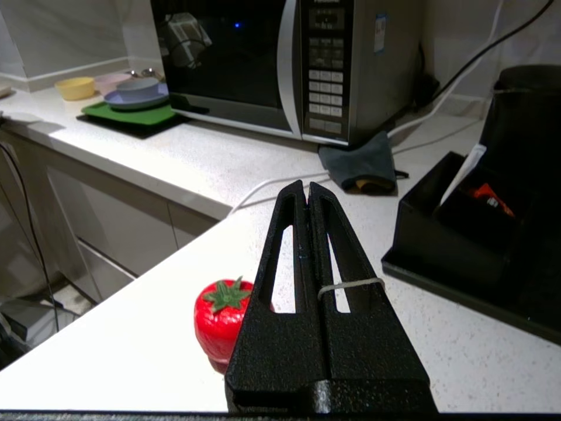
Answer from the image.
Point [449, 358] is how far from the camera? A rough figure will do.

36 centimeters

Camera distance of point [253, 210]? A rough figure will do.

58 centimeters

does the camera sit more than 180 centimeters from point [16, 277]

no

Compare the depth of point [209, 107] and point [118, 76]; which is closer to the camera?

point [209, 107]

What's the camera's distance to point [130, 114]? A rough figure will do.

94 centimeters

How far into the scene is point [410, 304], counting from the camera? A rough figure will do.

41 centimeters

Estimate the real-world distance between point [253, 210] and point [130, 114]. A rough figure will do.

54 centimeters

